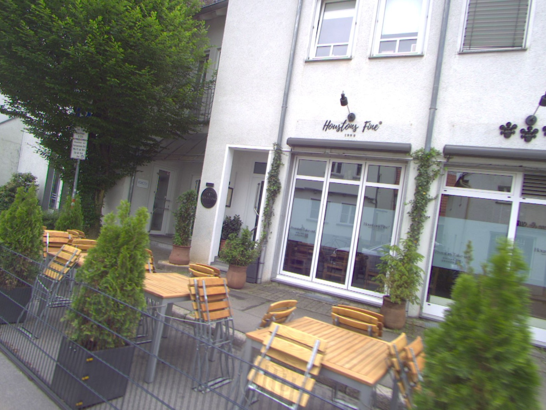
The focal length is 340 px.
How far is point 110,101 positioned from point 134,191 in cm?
350

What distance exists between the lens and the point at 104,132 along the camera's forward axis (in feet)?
28.0

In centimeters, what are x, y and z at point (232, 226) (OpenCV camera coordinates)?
(-102, 51, 850)

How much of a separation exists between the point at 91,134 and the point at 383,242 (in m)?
8.31

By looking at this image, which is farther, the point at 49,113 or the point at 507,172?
the point at 49,113

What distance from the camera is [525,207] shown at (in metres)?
6.28

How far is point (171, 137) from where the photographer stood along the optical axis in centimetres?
1049

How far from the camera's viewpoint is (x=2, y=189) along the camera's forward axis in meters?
12.9

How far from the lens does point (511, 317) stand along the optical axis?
5.61 m

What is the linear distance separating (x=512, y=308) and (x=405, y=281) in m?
2.14

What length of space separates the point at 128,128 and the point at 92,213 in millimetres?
2549

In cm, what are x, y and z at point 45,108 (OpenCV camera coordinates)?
(-538, -218, 810)

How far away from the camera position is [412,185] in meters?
6.30

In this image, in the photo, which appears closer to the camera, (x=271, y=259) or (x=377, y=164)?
(x=377, y=164)

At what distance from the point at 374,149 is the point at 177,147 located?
20.7 ft

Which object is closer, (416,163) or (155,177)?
(416,163)

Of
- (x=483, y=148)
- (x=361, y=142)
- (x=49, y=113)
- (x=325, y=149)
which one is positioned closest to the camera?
(x=483, y=148)

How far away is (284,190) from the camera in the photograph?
7419 mm

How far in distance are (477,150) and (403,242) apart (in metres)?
1.97

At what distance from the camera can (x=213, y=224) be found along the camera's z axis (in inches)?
319

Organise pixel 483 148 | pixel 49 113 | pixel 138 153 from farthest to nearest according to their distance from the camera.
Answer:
1. pixel 138 153
2. pixel 49 113
3. pixel 483 148

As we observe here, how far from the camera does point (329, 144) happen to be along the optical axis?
674cm

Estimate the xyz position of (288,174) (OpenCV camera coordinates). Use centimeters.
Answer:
(34, -63, 734)
